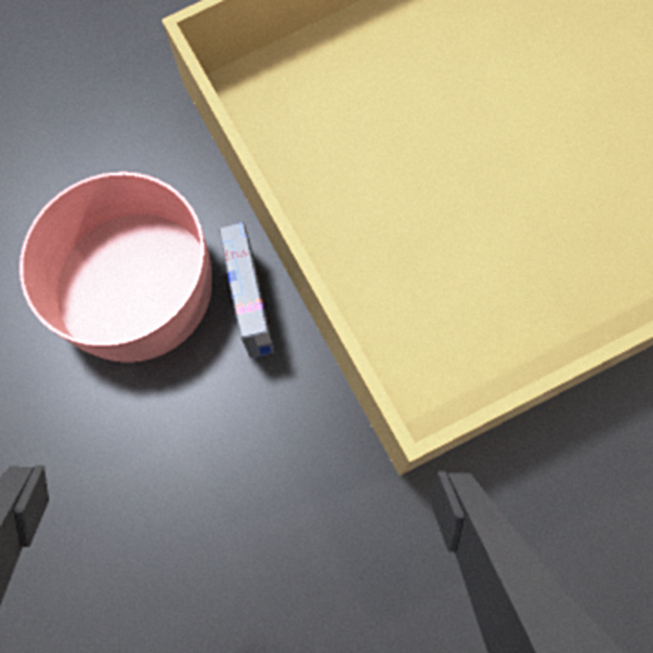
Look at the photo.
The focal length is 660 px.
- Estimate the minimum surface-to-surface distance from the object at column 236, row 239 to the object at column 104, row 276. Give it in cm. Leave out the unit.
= 0.8
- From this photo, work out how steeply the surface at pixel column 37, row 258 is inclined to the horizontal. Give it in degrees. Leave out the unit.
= 88
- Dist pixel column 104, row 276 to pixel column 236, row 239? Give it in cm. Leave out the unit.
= 8.0
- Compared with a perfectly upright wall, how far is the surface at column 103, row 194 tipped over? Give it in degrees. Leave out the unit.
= 2
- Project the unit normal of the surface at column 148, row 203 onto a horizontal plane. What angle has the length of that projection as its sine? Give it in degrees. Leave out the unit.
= 84
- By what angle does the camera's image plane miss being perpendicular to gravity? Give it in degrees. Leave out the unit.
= 19
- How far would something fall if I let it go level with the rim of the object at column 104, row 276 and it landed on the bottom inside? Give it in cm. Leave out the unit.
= 3.5
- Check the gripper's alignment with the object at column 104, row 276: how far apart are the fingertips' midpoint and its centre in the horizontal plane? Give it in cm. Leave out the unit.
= 14.1
